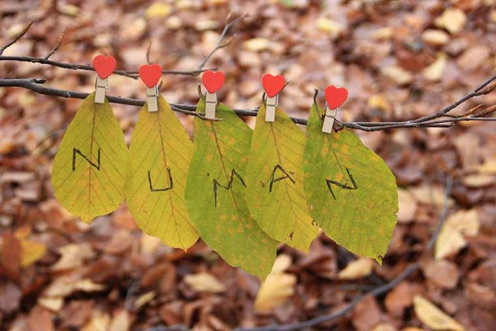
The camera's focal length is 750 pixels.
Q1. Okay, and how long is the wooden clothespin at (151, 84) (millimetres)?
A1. 31

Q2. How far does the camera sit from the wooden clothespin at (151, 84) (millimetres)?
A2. 499

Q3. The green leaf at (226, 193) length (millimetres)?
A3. 120

